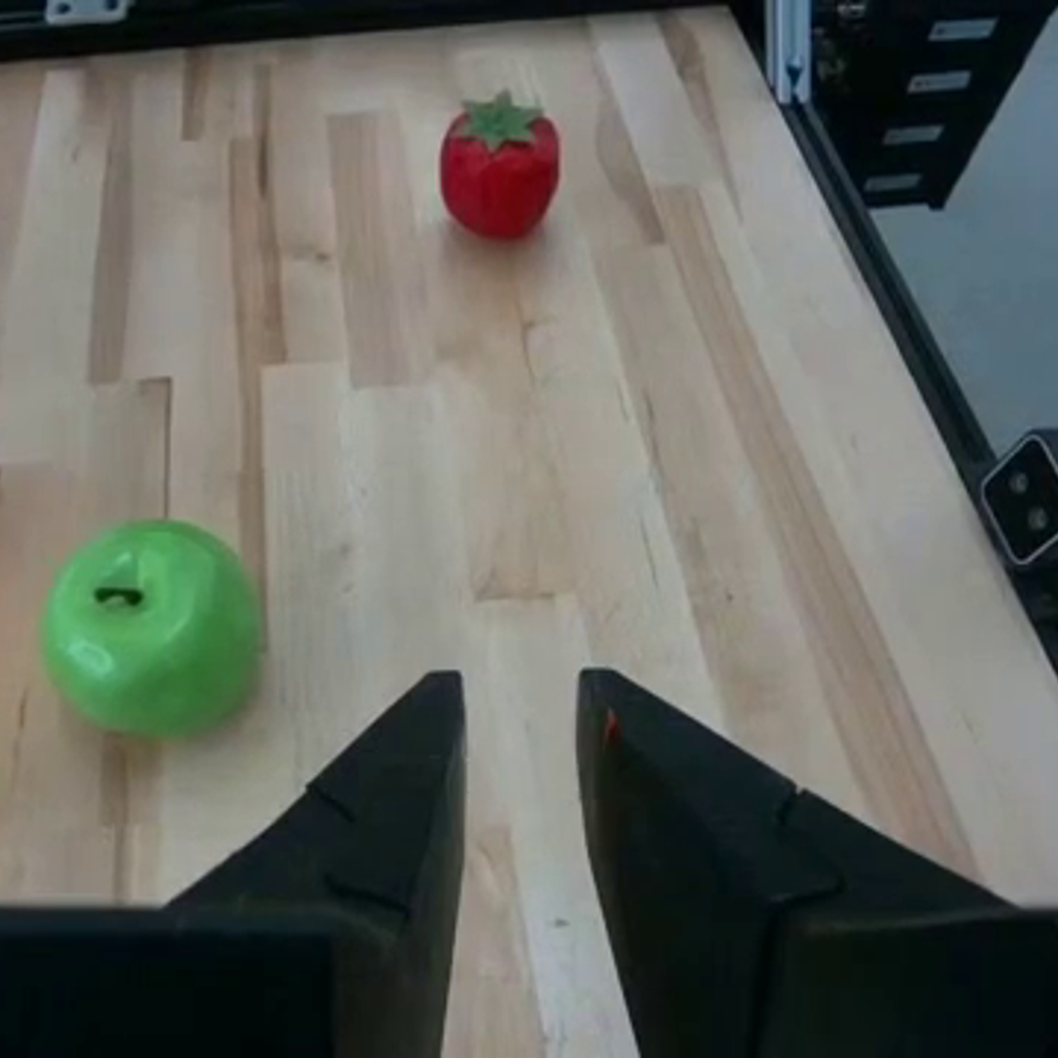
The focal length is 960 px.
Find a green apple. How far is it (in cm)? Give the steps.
Pixel: (157, 624)
Edges: (39, 628), (260, 628)
Apparent span = 260 − 39 = 221 px
True span ≈ 7.5 cm
Depth = focal length × true span ÷ apparent span = 960 × 7.5 ÷ 221 = 32.6 cm
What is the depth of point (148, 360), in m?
0.48
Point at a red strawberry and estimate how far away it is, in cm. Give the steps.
Pixel: (495, 166)
Edges: (499, 92), (499, 239)
Apparent span = 239 − 92 = 147 px
True span ≈ 7.3 cm
Depth = focal length × true span ÷ apparent span = 960 × 7.3 ÷ 147 = 47.7 cm
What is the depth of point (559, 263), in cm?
51.0
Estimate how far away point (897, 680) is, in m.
0.38
